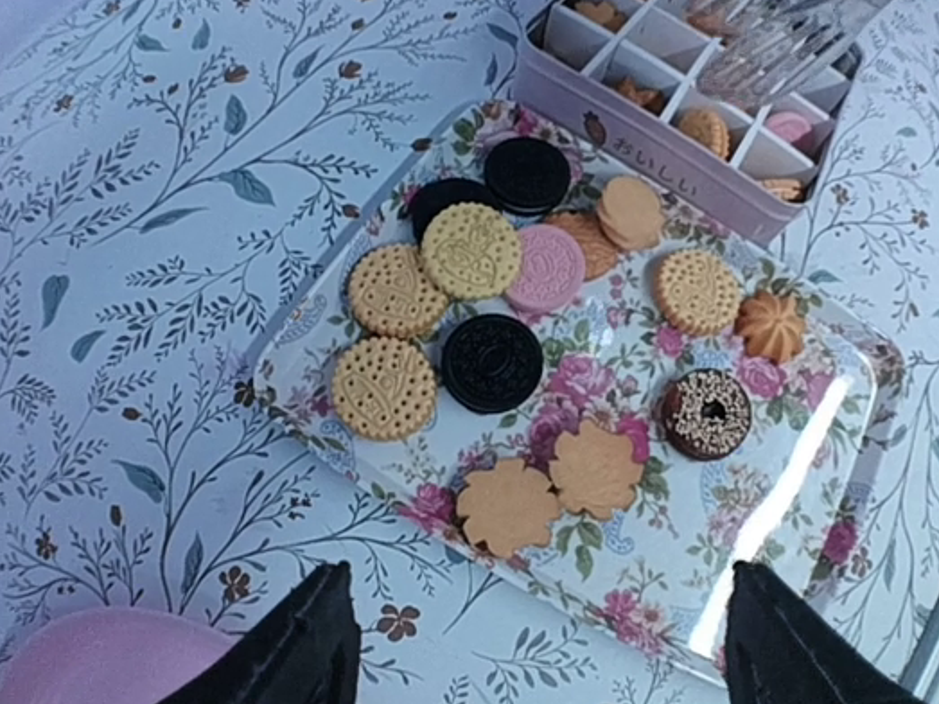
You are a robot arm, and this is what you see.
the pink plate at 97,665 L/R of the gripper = Left
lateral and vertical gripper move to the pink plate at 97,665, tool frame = 199 millimetres left and 146 millimetres down
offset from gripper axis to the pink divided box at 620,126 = 40 millimetres right and 30 millimetres up
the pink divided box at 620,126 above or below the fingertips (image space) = Above
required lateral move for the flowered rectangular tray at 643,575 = Right
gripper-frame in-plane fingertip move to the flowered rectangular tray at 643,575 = 47 millimetres right and 144 millimetres down
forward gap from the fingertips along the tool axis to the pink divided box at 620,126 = 256 millimetres
